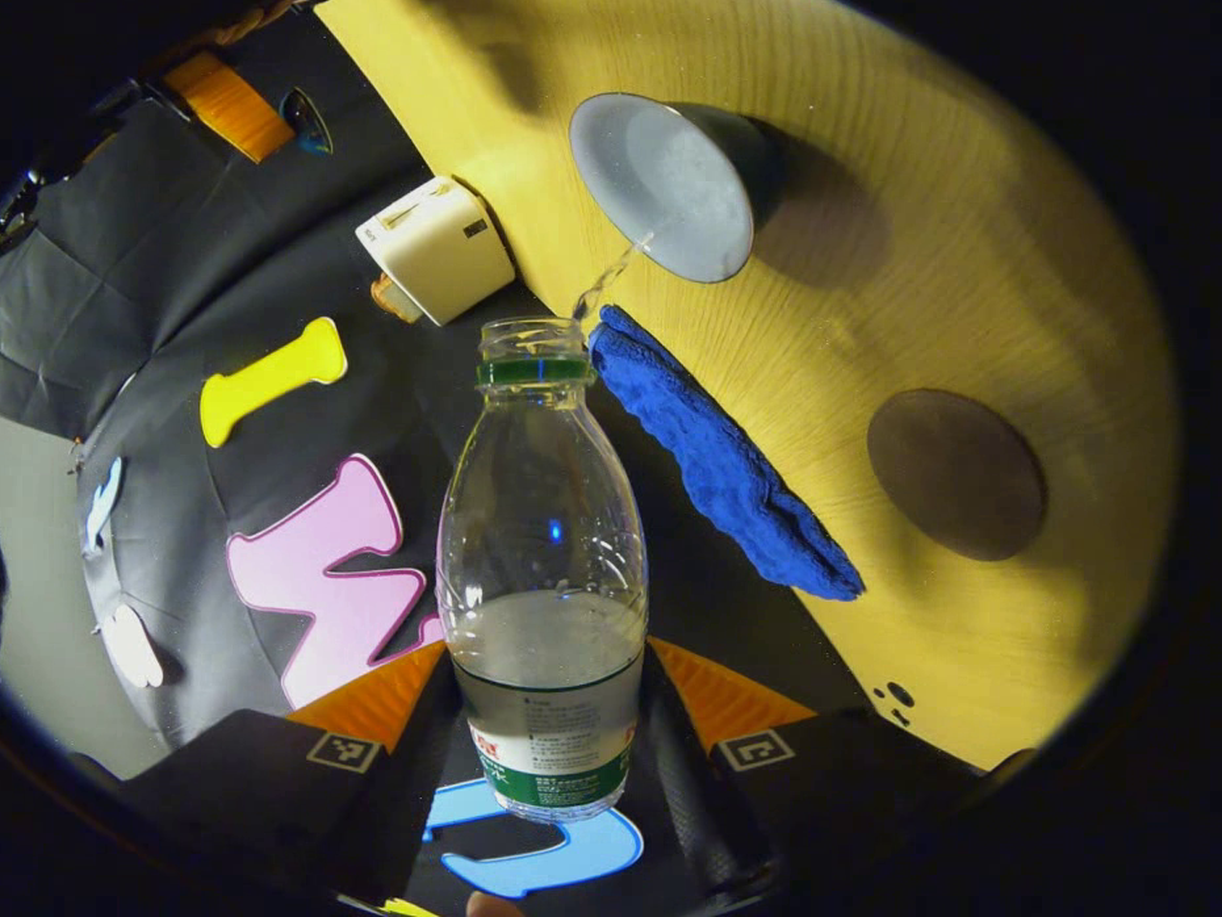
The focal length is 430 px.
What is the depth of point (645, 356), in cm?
31.4
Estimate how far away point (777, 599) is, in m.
0.396
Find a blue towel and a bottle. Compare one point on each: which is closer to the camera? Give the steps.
Blue towel: pixel (739, 492), depth ≈ 30.8 cm
Bottle: pixel (540, 580), depth ≈ 9.1 cm
Comparison: 9.1 < 30.8
Closer to the camera: bottle
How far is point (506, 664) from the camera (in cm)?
9.0
